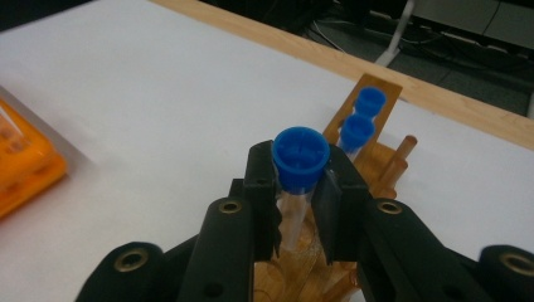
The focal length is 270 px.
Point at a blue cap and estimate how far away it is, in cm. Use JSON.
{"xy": [301, 149], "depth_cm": 10.2}
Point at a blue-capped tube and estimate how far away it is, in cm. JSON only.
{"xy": [357, 134], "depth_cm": 14.7}
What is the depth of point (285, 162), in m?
0.103
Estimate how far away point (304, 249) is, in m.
0.122
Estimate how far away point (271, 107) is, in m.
0.335
